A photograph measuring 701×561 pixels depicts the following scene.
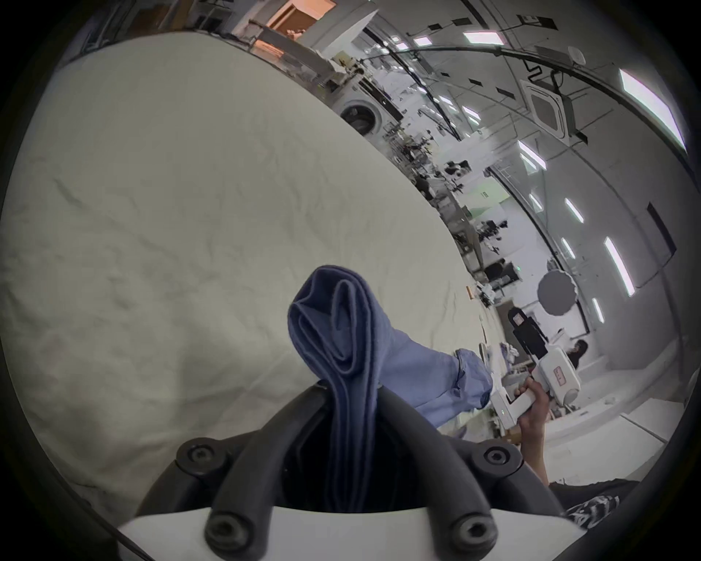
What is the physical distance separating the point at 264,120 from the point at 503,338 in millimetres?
3656

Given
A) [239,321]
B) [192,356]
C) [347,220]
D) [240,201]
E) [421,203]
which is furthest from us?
[421,203]

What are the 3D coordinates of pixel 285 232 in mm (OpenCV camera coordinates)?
(-82, -60, 247)

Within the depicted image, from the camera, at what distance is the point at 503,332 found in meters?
2.834

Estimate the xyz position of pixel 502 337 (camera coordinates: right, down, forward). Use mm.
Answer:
(2320, 869, 2546)

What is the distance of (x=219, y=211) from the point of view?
18.5cm

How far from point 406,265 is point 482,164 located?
8.134m

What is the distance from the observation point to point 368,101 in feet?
4.738

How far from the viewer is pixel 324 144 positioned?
0.464 m

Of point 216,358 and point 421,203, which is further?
point 421,203

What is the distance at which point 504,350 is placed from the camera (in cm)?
218.8

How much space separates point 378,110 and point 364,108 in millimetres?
136

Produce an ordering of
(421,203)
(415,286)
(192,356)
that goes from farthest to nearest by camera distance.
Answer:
(421,203) → (415,286) → (192,356)

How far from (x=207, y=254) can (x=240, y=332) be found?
7.9 cm

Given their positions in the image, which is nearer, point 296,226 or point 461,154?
point 296,226

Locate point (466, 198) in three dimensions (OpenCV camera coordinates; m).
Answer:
(3.357, -2.414, 5.122)

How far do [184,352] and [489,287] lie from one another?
259.3 cm

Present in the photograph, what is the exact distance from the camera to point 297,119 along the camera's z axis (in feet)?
1.392

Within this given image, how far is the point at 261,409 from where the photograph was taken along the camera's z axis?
14.3cm

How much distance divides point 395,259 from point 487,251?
5.289 m

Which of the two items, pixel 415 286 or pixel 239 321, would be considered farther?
pixel 415 286

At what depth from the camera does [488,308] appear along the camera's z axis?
2328 millimetres

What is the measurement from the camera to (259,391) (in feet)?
0.490
